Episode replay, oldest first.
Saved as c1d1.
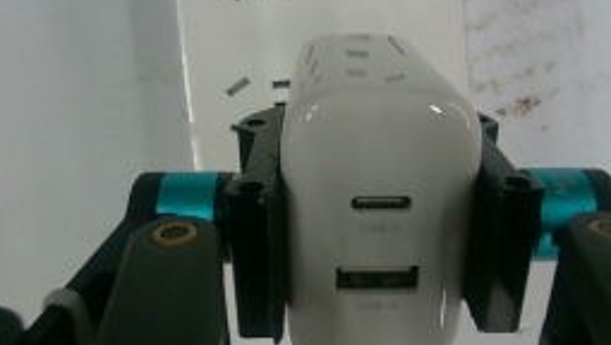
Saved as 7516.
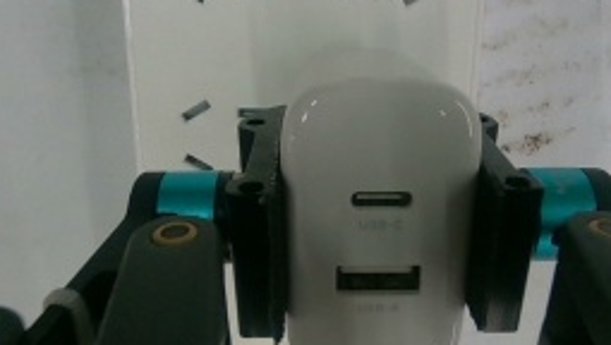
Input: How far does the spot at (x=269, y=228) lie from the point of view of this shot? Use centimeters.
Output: ~6.6 centimetres
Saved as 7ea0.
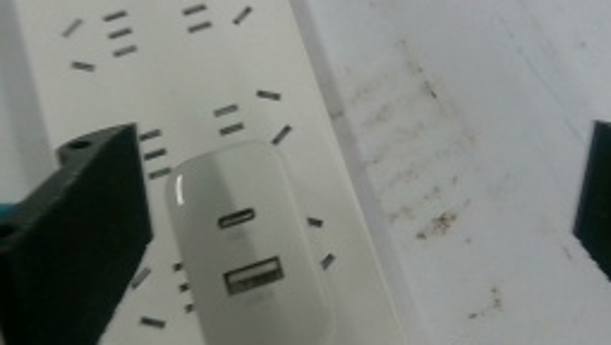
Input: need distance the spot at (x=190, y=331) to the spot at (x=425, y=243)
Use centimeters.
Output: ~8.6 centimetres
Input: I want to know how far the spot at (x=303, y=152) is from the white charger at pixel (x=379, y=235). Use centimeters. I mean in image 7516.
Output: ~1.5 centimetres
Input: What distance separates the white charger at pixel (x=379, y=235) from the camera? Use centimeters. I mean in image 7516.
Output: ~6.9 centimetres
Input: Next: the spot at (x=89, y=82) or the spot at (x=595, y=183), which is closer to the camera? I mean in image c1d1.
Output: The spot at (x=595, y=183)
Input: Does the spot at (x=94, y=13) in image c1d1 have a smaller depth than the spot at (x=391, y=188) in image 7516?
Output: No
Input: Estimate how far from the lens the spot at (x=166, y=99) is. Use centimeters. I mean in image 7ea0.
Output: ~16.7 centimetres
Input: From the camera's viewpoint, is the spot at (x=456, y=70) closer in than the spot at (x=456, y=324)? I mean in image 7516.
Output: No
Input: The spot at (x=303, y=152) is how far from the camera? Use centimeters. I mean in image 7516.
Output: ~6.6 centimetres
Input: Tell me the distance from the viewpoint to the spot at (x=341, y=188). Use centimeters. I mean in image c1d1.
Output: ~7.1 centimetres
